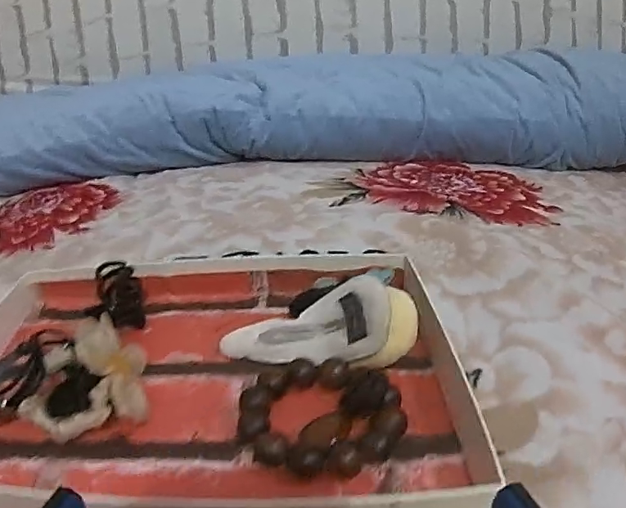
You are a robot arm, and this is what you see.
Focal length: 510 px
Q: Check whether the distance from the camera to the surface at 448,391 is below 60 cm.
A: yes
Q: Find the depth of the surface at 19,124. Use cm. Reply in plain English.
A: From the look of it, the surface at 19,124 is 77.9 cm from the camera.
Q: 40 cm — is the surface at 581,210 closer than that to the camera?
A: no
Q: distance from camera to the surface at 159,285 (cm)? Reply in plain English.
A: The z-distance from the camera to the surface at 159,285 is 40.7 cm.
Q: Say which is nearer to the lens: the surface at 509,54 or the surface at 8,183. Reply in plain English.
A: Of the surface at 509,54 and the surface at 8,183, the lower depth value goes to the surface at 8,183.
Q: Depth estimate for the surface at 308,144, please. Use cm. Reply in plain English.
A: Along the camera's viewing axis, the surface at 308,144 is 76.7 cm out.
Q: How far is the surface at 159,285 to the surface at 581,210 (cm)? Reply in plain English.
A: The straight-line distance between the surface at 159,285 and the surface at 581,210 is 52.8 cm.
